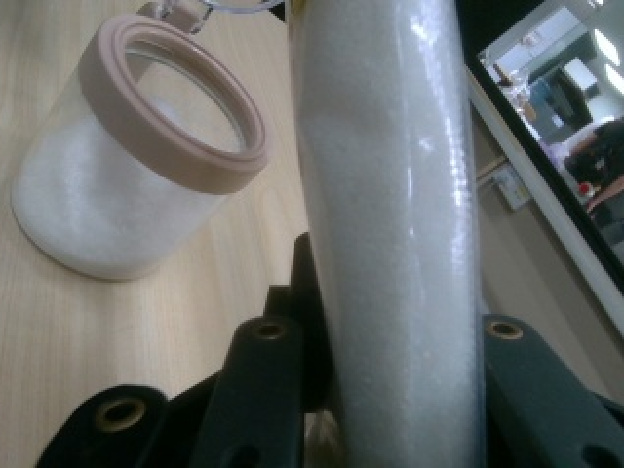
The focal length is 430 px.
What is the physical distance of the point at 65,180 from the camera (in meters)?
0.168

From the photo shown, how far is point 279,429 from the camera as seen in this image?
0.179 ft

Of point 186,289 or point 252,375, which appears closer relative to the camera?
point 252,375

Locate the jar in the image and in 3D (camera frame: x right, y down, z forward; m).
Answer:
(143, 166), at (-0.061, -0.024, 0.154)

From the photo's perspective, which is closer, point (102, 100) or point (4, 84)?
point (102, 100)

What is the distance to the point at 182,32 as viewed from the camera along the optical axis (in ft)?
0.609

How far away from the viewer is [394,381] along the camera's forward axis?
61mm

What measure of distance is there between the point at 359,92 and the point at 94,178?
5.35 inches

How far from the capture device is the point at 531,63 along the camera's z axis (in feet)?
9.284

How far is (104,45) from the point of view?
14.6cm

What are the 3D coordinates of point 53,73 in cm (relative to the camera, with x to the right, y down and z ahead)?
(-15.2, -9.5, 25.1)

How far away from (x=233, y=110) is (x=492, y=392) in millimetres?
170

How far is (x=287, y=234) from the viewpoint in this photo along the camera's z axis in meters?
0.333

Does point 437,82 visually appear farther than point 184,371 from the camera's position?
No

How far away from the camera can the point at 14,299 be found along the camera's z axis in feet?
0.558

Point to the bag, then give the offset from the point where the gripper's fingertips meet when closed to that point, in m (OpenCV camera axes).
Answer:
(385, 195), offset (-0.001, -0.012, -0.051)

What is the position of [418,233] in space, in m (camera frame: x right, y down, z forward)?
(0.015, 0.000, 0.061)

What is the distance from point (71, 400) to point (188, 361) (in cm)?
5.6
